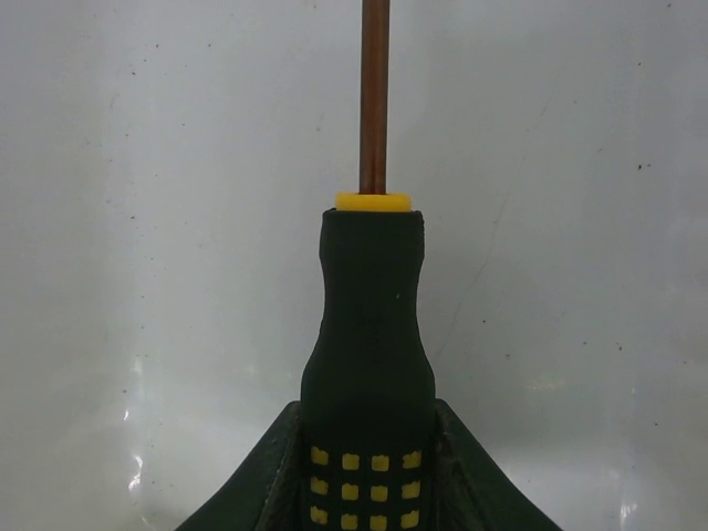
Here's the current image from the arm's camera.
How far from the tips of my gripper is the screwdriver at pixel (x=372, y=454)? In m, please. 0.02 m.
